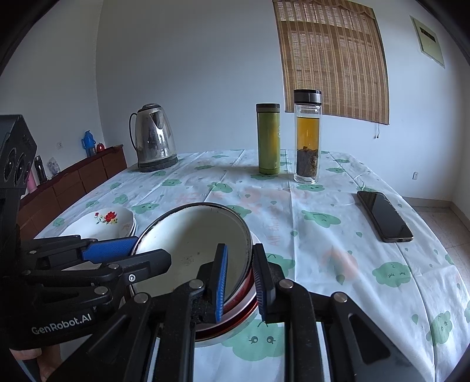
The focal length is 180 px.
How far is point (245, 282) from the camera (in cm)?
10.5
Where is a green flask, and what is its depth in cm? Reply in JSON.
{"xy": [268, 138], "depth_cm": 42.4}
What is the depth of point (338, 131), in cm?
148.0
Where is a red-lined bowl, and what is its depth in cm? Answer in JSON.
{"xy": [242, 303], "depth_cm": 10.1}
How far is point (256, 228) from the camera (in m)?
0.27
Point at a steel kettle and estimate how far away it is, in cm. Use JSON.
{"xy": [154, 135], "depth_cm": 55.7}
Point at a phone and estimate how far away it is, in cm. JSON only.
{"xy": [383, 216], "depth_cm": 24.7}
